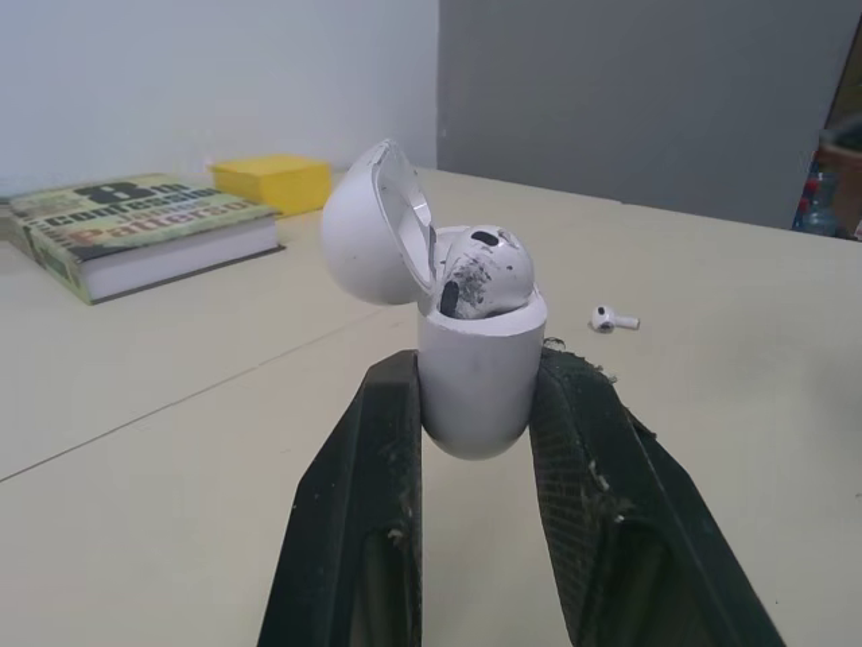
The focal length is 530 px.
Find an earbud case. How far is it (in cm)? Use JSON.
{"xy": [384, 250], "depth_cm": 6.9}
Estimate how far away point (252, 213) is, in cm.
47.3
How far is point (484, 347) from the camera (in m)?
0.075
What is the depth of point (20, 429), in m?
0.252
